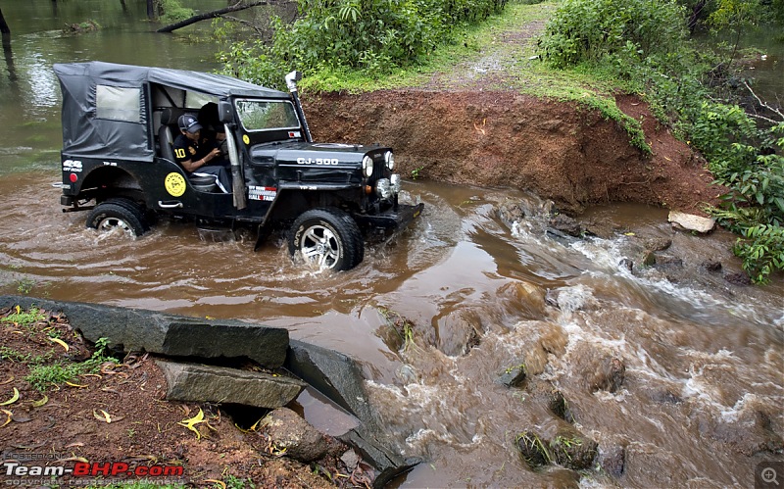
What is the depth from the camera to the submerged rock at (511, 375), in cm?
425.8
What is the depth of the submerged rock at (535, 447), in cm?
358.2
